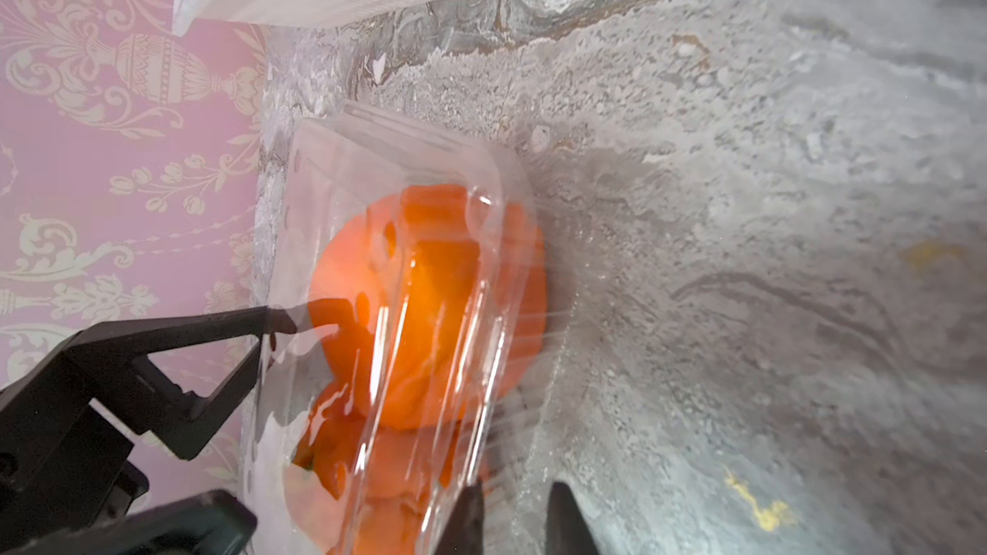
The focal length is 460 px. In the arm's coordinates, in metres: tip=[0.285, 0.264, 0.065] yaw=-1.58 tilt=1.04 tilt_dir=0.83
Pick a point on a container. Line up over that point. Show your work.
Container: at (400, 397)
Spot straight below the gripper: (665, 464)
Gap right in the picture ≈ -0.048 m
Gap up in the picture ≈ 0.016 m
Picture right, in the arm's axes = (cos(yaw), sin(yaw)) = (cos(-1.58), sin(-1.58)) = (-0.009, -1.000)
Picture up, in the arm's axes = (-sin(yaw), cos(yaw)) = (1.000, -0.009)
Move = gap right × picture right + gap up × picture up = -0.048 × (-0.009, -1.000) + 0.016 × (1.000, -0.009) = (0.016, 0.048) m
Target = tip + move = (0.285, 0.264) + (0.016, 0.048) = (0.301, 0.312) m
Distance to move = √(0.016² + 0.048²) = 0.051 m
Lined up already (within 0.02 m)? 0.051 ≥ 0.02, so no
